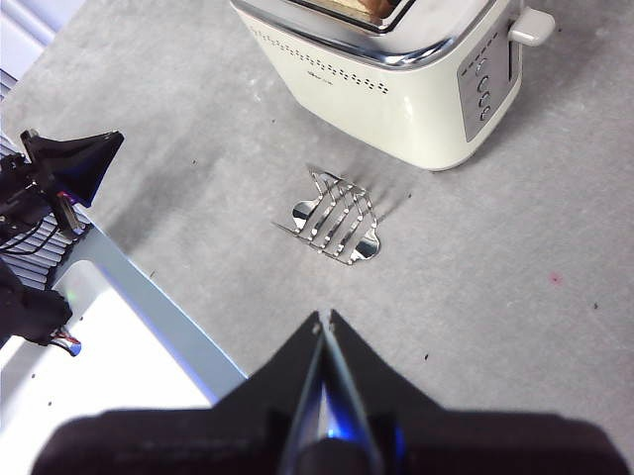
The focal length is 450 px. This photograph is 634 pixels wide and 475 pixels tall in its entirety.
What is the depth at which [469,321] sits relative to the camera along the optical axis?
40.7 centimetres

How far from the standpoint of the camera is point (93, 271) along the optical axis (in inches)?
23.64

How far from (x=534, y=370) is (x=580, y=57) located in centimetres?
31.6

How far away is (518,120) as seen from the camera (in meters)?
0.456

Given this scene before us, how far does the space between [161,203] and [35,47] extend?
40.15 inches

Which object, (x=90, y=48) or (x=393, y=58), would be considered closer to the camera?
(x=393, y=58)

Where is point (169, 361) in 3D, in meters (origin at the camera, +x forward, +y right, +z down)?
(0.510, -0.176, 0.143)

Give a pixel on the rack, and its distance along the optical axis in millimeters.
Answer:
(336, 221), 492 millimeters

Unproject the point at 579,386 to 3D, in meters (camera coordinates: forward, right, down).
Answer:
(0.361, 0.204, 0.121)

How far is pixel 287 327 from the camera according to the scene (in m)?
0.469

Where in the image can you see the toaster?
[396,89]

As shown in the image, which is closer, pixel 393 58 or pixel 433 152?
pixel 393 58

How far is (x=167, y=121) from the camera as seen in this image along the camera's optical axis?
2.117ft

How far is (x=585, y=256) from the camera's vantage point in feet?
1.283

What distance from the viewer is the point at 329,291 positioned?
18.35 inches

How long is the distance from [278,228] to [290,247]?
31 mm

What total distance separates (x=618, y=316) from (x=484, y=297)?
10.4 cm

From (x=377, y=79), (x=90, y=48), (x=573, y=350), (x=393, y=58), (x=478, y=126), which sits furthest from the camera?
(x=90, y=48)

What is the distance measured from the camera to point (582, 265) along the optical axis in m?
0.390
